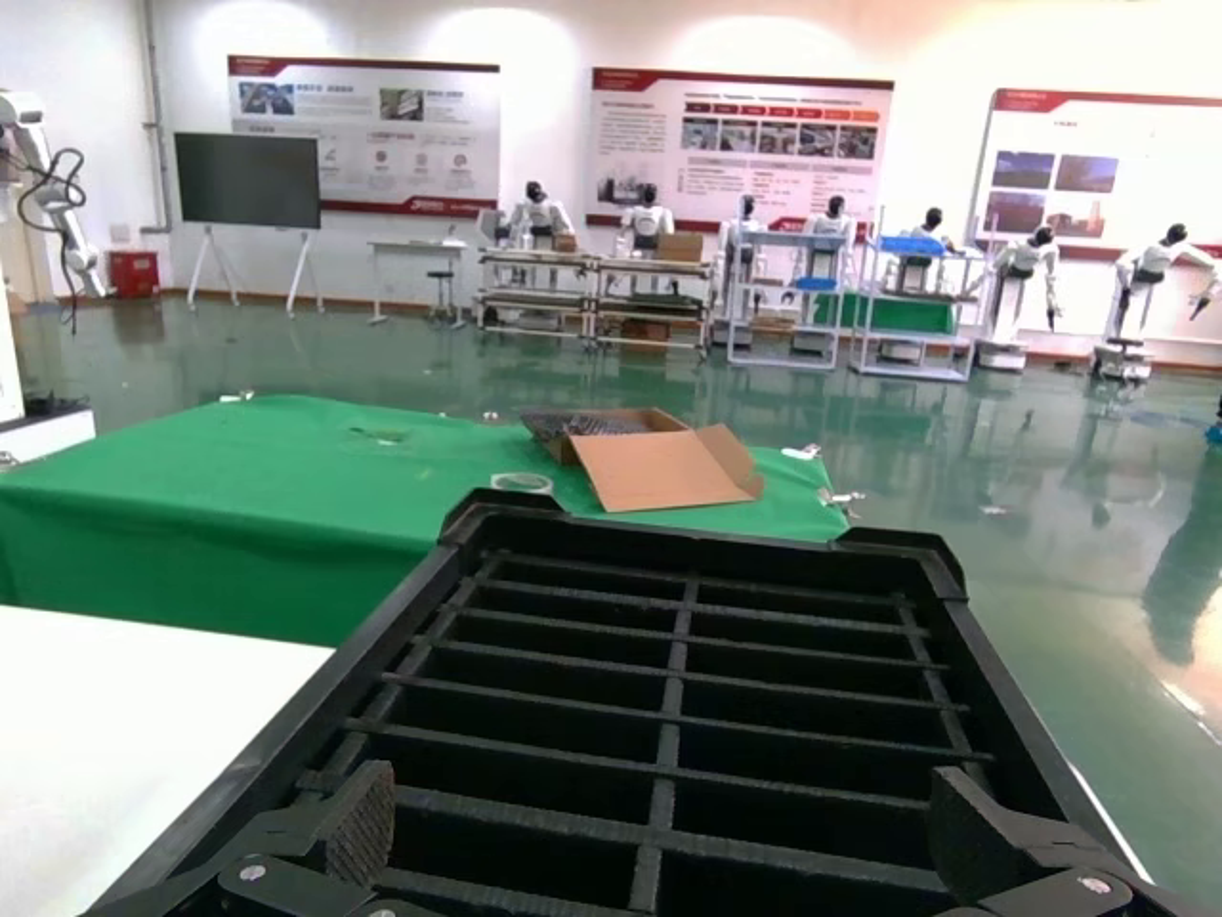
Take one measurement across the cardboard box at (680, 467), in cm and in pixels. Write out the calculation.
Actual size ≈ 26.4 cm
Opposite edges: (589, 475), (753, 462)
Size in the image = sqrt((753 - 589)^2 + (475 - 462)^2) = 165 px
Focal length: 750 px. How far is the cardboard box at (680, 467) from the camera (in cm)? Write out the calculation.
Depth = focal length * actual size / size in the image = 750 * 26.4 / 165 = 120.0 cm
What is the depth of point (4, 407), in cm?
272.7
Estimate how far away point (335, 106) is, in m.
6.79
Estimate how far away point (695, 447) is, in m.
1.23
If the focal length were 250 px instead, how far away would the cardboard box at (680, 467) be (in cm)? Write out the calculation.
Depth = focal length * actual size / size in the image = 250 * 26.4 / 165 = 40.0 cm
